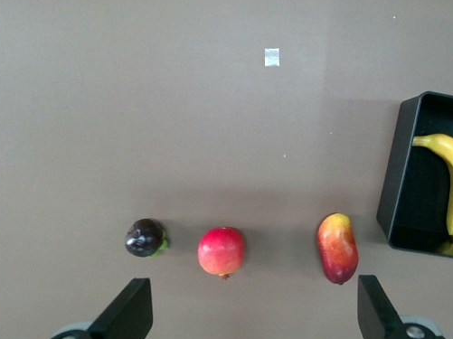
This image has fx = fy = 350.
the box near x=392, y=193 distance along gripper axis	0.388 m
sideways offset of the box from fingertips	Right by 0.190 m
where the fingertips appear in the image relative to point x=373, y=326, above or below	Above
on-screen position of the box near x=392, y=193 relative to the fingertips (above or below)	Above
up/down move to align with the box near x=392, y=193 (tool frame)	Down by 0.036 m
